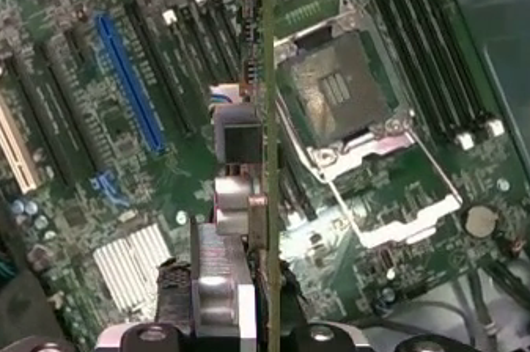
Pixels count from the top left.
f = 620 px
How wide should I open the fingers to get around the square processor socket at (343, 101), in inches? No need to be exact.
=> Around 2 in, I'd say.
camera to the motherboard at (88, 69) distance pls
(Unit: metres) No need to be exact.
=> Estimated at 0.39 m.
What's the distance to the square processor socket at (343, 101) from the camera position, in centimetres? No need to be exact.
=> 39 cm, roughly.
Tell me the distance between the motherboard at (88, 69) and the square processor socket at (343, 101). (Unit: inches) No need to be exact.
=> 6 in
